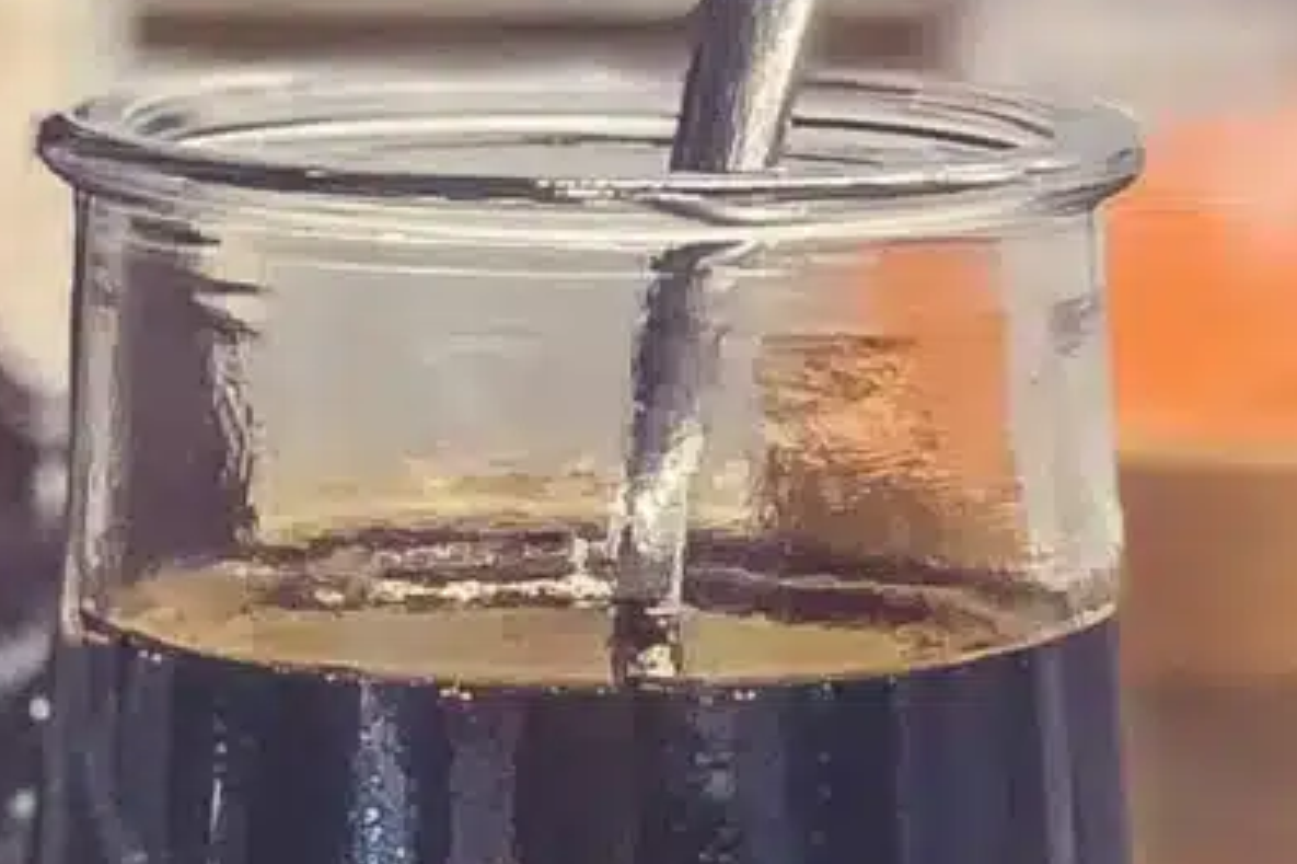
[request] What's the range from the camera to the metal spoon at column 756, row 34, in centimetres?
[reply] Roughly 49.9 centimetres.
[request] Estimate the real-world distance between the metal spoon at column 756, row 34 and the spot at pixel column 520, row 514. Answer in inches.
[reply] I'd say 1.4 inches.
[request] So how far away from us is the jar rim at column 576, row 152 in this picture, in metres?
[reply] It's roughly 0.529 metres from the lens.
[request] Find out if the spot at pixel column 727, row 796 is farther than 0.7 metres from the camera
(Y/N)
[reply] N
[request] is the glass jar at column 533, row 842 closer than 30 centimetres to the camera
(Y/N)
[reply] N
